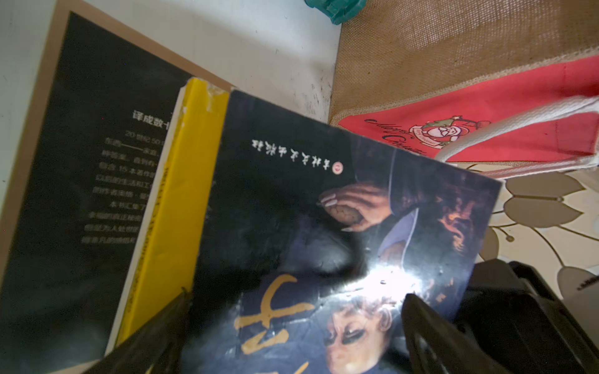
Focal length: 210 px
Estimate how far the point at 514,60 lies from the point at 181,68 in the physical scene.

0.239 m

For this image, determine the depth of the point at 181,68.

0.110 m

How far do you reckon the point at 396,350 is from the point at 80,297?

0.152 m

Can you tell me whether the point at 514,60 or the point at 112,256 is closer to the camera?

the point at 112,256

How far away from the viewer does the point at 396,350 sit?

0.109 m

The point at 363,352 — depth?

0.104 m

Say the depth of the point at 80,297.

0.091 m

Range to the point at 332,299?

0.098 m

